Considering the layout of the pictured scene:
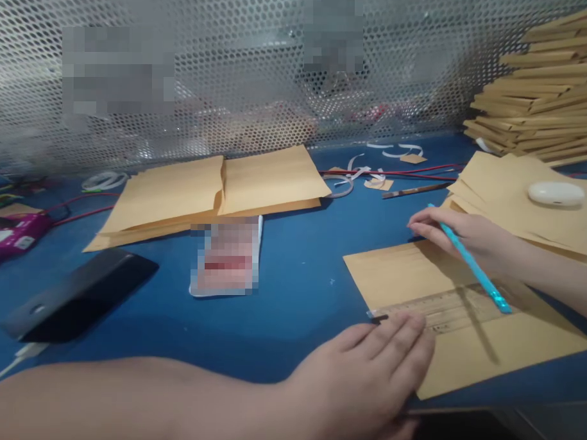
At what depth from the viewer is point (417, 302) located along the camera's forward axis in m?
0.217

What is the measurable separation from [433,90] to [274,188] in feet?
1.759

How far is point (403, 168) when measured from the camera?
1.343 feet

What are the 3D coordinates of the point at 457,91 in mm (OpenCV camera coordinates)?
(422, -443, 490)

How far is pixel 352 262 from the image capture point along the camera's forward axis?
0.264 meters

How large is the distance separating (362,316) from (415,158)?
43.0cm

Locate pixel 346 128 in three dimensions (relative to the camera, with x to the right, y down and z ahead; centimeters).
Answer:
(14.1, -32.3, 53.7)

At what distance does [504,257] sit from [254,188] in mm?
401

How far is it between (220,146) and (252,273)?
0.487m

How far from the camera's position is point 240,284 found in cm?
28.3

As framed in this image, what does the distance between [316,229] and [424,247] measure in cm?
15.6

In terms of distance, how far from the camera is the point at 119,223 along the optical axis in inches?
16.15

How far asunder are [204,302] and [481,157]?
21.04 inches

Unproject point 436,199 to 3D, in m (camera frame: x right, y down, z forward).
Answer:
(0.243, -0.047, 0.330)

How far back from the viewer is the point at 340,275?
259mm

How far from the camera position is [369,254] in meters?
0.266

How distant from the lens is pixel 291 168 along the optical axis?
0.463 m

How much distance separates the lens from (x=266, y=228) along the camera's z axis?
0.355m
